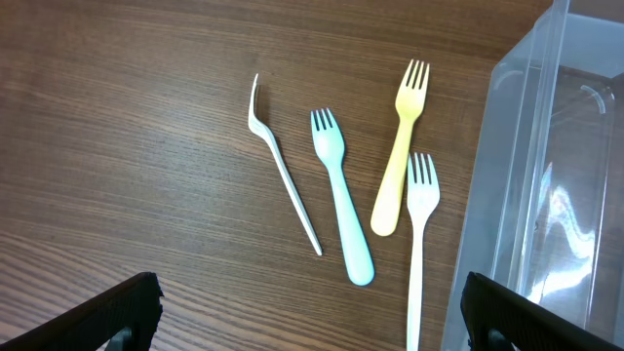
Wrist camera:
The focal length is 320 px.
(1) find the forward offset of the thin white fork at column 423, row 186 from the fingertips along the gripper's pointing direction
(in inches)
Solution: Approx. 6.5 in.
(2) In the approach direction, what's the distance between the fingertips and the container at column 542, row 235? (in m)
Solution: Around 0.149 m forward.
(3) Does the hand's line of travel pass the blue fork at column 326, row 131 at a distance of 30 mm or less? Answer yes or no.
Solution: Yes.
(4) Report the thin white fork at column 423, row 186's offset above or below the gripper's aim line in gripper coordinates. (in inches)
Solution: The gripper should go 2.1 in down.
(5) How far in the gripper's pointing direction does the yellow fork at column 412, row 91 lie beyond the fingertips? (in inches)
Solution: About 8.7 in.
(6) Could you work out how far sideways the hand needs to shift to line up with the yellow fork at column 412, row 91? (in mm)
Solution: Roughly 91 mm right.
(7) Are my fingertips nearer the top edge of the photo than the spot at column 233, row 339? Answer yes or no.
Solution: Yes.
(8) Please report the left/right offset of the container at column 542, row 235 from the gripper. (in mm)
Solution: Approximately 198 mm right.
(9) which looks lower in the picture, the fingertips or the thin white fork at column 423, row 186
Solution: In the picture, the fingertips appear lower than the thin white fork at column 423, row 186.
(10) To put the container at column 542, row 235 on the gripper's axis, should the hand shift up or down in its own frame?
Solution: The gripper should go down.
